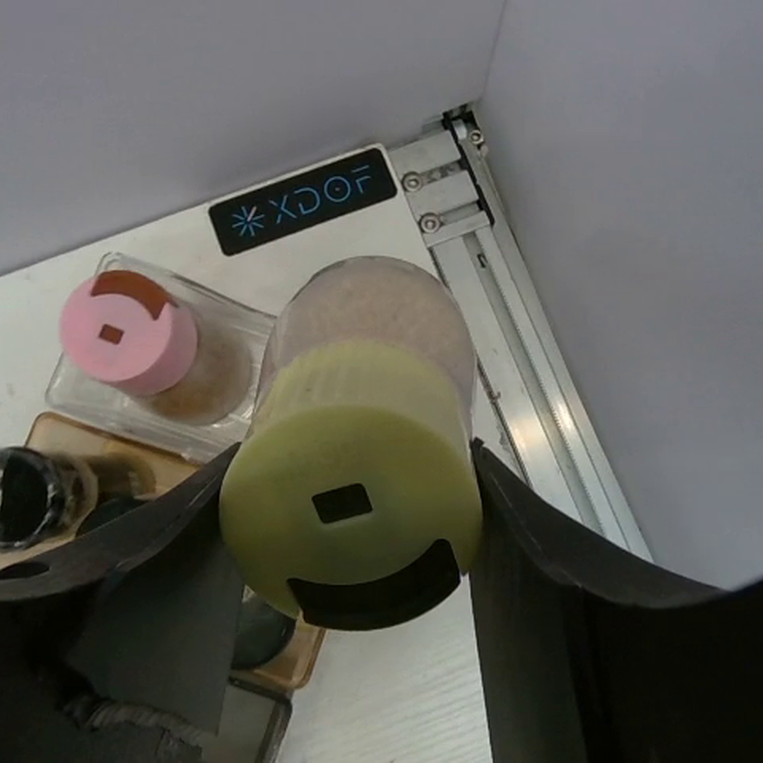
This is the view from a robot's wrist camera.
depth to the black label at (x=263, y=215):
37.3 cm.
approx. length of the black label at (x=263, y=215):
11.0 cm.
